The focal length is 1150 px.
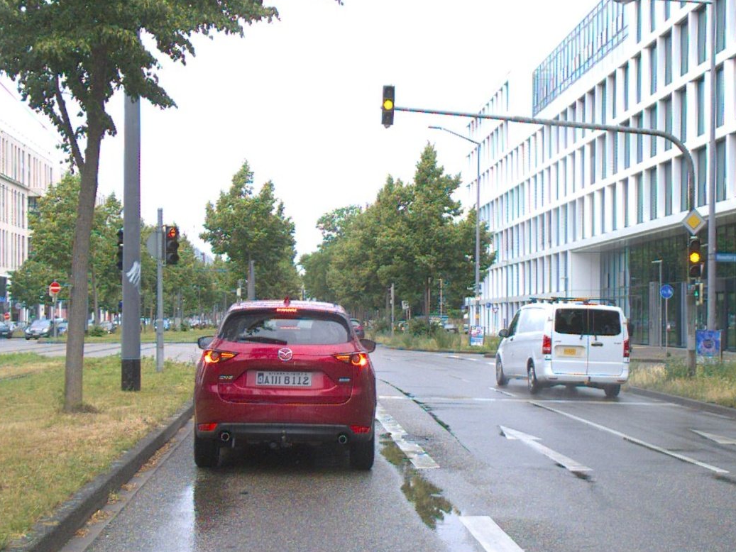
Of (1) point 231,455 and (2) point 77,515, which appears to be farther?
(1) point 231,455

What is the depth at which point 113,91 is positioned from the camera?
16.3 m

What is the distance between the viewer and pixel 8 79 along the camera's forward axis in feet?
46.6

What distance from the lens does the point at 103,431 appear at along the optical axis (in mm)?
12818

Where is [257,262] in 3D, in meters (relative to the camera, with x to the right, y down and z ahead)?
(-7.01, -0.82, 72.65)

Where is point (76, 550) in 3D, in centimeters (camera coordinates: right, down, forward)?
(-189, 170, 733)

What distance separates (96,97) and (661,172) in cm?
5430

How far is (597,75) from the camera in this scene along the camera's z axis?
7787 cm

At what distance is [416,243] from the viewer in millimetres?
69076

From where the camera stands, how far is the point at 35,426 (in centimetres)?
1344

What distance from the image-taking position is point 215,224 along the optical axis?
69.3 meters

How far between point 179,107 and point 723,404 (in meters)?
10.9

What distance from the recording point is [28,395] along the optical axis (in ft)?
64.2

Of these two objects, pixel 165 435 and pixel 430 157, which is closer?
pixel 165 435

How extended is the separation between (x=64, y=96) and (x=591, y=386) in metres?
12.3

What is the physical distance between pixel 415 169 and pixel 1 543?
65.1 meters

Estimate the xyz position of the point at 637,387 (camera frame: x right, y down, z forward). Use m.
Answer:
(5.42, 2.13, 23.21)

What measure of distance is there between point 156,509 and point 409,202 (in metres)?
61.8

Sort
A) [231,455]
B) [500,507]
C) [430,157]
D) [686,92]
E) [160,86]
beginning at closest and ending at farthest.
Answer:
[500,507] < [231,455] < [160,86] < [686,92] < [430,157]

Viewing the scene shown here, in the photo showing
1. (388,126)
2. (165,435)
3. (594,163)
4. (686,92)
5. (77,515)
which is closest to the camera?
(77,515)

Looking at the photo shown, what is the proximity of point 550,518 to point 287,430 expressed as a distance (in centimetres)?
288

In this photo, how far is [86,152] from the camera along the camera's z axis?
15.1m

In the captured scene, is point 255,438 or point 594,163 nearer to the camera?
point 255,438
